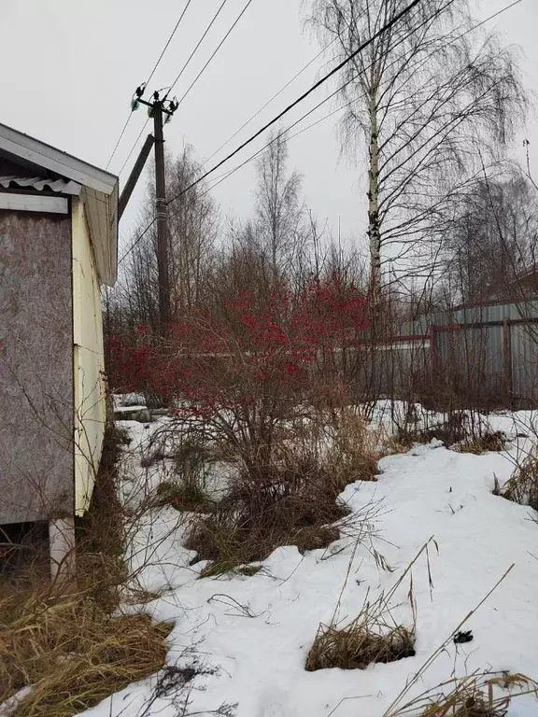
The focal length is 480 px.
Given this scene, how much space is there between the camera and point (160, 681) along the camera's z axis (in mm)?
2332

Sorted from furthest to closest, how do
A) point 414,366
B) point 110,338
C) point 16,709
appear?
point 110,338
point 414,366
point 16,709

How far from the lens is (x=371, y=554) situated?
142 inches

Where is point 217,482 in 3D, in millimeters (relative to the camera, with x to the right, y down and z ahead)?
(-539, 1287, 4945)

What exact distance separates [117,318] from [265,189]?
11.7 meters

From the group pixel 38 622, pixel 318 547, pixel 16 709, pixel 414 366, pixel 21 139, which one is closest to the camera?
pixel 16 709

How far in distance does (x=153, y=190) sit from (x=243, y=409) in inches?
696

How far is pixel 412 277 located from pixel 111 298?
925 cm

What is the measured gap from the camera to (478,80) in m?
10.7

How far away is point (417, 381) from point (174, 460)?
12.9 ft

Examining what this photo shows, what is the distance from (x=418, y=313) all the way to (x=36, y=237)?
5.86 meters

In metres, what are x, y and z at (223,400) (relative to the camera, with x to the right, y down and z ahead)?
(-0.43, 0.40, 4.48)

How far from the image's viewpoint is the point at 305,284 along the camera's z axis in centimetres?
848

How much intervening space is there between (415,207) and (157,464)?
9.24 m

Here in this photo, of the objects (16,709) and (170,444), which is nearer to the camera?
(16,709)

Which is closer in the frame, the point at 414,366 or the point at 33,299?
the point at 33,299

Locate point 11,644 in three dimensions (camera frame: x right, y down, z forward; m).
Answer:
(-1.35, 1.50, 2.49)

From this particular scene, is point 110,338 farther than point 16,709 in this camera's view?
Yes

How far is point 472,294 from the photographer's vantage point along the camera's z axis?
7316 mm

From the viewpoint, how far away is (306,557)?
12.1ft

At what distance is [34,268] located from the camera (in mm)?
3338

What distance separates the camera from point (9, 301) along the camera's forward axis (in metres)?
3.30

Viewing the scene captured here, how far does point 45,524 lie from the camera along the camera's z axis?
11.7ft
